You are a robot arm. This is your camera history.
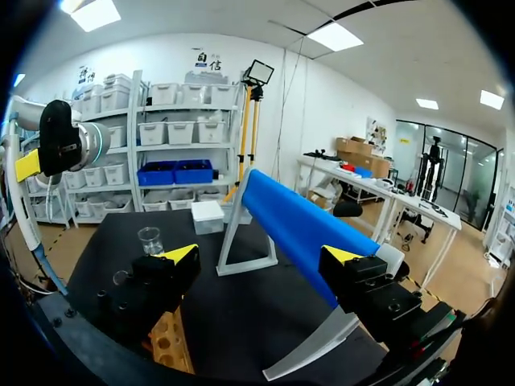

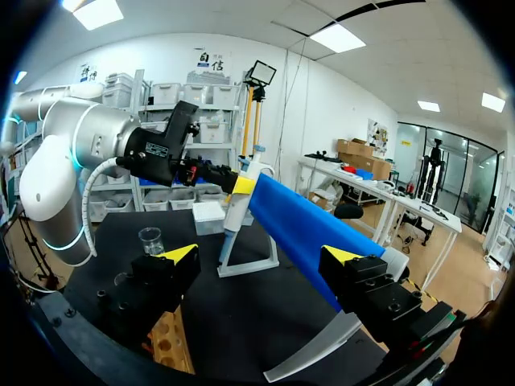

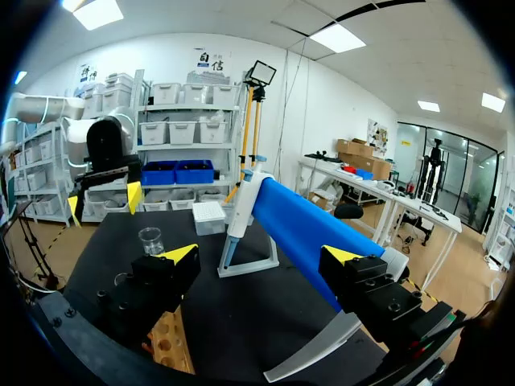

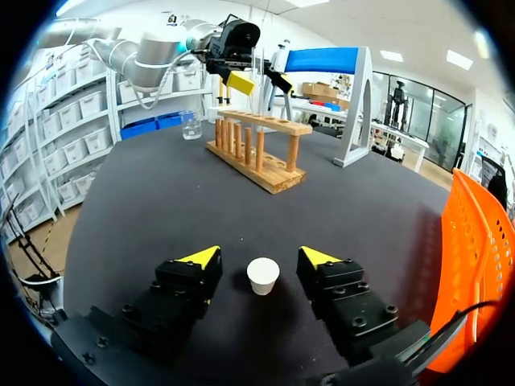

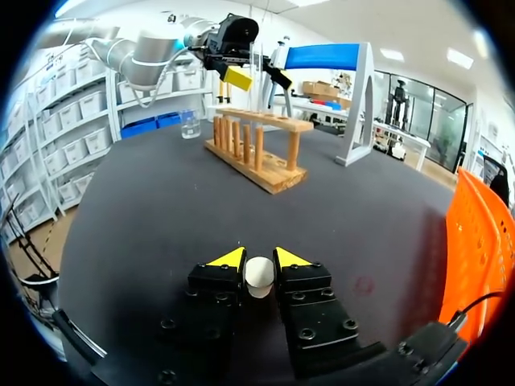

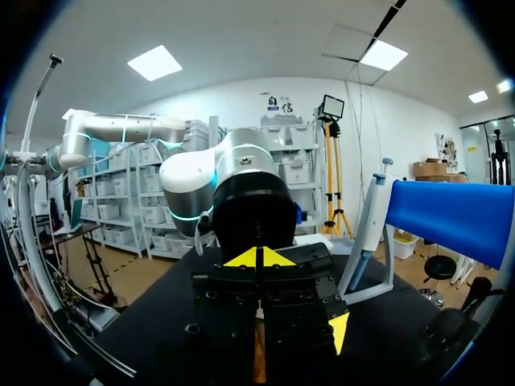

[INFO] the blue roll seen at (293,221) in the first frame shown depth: 0.19 m
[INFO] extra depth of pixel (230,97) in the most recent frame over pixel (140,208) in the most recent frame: 0.40 m
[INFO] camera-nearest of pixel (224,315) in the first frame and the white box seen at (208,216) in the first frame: pixel (224,315) in the first frame
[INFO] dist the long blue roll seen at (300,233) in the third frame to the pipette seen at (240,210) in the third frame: 0.12 m
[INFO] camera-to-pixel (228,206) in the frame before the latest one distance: 0.19 m
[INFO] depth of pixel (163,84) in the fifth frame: 1.25 m
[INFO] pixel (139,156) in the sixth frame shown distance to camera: 1.89 m
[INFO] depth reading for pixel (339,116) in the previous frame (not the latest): 1.68 m
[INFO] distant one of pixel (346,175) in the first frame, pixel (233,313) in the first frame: pixel (346,175) in the first frame
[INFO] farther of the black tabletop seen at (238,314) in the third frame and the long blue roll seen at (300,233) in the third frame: the black tabletop
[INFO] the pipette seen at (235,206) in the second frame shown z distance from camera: 0.27 m
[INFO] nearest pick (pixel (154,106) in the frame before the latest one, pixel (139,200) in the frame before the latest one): pixel (139,200) in the frame before the latest one
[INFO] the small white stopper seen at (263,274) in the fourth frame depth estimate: 0.10 m
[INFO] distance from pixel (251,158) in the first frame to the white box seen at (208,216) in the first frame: 1.57 m
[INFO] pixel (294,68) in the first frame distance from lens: 2.25 m
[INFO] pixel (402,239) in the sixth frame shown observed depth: 1.42 m
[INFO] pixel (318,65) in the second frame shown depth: 2.39 m
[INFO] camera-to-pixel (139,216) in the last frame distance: 2.21 m
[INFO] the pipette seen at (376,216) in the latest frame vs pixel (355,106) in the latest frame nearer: the pipette seen at (376,216) in the latest frame
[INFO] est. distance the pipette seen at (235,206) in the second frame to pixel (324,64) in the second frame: 3.37 m
